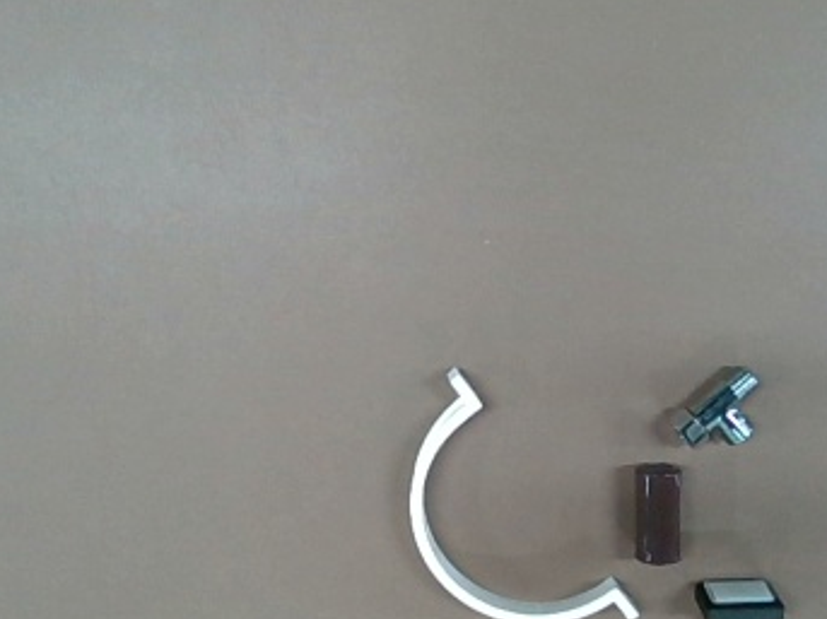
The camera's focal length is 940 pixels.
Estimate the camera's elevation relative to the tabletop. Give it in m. About 0.594 meters.
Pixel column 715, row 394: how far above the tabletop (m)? About 0.016 meters.
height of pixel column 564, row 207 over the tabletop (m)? About 0.000 meters.
